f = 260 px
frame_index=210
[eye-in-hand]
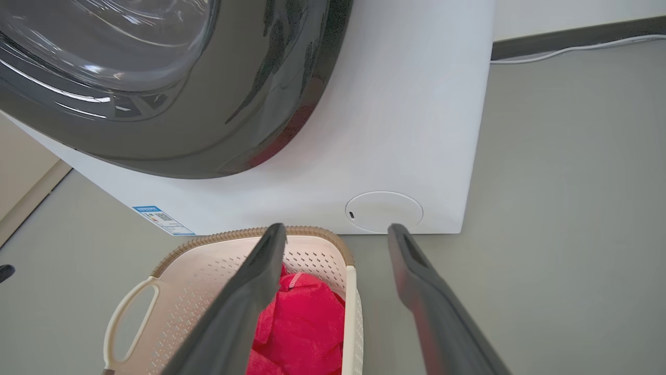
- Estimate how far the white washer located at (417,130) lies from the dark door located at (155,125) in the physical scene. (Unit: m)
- 0.258 meters
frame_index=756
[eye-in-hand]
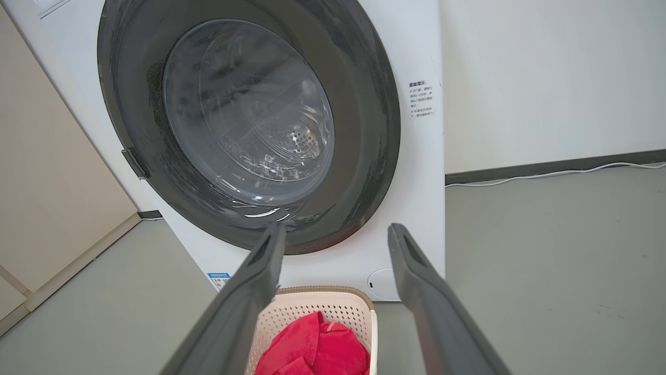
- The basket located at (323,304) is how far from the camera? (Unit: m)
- 0.542 meters
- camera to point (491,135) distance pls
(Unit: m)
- 0.784 meters
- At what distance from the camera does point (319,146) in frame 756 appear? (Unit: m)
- 0.437 meters
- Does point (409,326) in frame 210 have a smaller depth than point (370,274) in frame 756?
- yes
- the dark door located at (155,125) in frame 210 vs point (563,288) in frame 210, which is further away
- point (563,288) in frame 210
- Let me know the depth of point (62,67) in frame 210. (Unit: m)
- 0.254 meters
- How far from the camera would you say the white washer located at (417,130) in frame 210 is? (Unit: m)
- 0.238 meters
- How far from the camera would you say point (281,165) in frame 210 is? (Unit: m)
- 0.307 meters
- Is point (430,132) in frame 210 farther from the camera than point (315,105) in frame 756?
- no
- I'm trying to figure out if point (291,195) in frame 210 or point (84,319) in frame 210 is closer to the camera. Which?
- point (291,195) in frame 210
